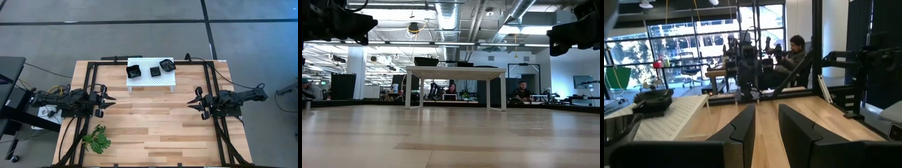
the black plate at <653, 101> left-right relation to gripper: left
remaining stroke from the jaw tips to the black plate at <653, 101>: 222mm
